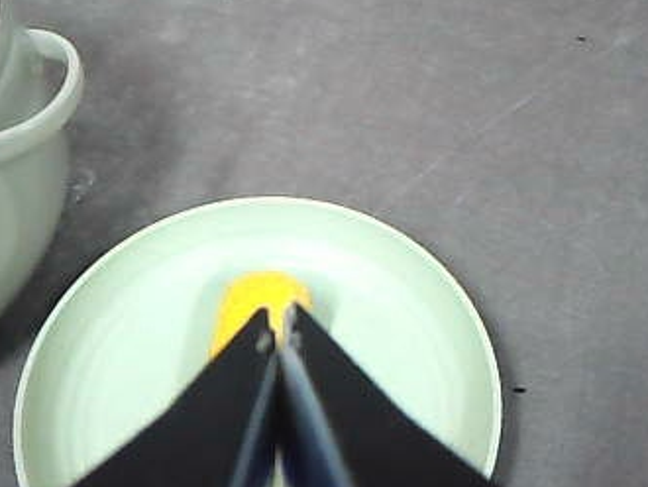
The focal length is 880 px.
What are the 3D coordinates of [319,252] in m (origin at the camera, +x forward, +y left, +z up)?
(0.432, 0.002, -0.004)

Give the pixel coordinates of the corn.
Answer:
(250, 293)

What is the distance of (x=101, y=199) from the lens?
472 millimetres

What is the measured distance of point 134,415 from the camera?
39.0 centimetres

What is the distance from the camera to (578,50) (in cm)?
53.3

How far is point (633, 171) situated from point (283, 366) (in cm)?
40.1

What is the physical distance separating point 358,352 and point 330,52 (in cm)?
21.3

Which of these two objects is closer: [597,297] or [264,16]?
[597,297]

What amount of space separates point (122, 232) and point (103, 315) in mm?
62

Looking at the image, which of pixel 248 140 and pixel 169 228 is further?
pixel 248 140

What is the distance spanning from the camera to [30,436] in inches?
14.40

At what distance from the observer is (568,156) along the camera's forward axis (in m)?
0.482

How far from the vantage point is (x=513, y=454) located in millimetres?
383

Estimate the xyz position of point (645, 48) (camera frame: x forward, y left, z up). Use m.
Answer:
(0.532, -0.192, 0.117)

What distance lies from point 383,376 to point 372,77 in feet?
0.660

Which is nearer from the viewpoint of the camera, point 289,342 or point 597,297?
point 289,342

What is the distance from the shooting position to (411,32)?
1.802 feet

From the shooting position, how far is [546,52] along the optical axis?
1.749 ft

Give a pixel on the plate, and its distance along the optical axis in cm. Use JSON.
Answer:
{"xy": [130, 360], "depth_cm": 40.5}
